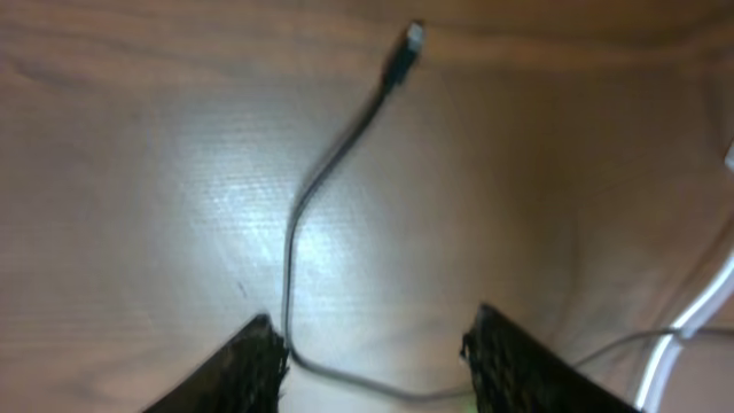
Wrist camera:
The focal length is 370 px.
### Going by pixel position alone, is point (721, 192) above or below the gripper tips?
above

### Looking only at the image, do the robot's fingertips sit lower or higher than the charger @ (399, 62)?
lower

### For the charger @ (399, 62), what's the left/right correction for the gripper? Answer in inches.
right: 0.7

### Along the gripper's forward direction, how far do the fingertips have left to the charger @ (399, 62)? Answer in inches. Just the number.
5.5

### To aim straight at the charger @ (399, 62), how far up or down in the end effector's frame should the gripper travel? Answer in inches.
up: 2.3

